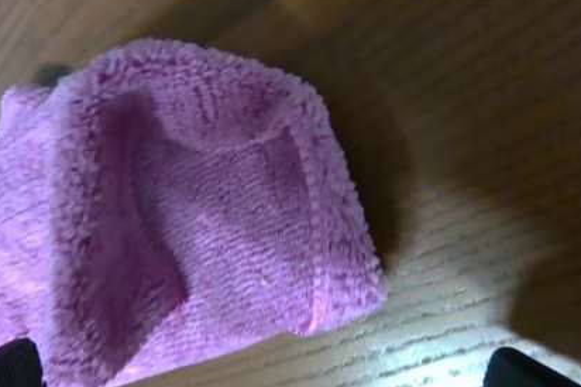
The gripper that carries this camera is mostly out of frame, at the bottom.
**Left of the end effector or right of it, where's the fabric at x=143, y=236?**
Left

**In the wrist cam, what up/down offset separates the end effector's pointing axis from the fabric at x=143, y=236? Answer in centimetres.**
Up: 1 cm

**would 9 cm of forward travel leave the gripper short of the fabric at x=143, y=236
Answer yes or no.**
No

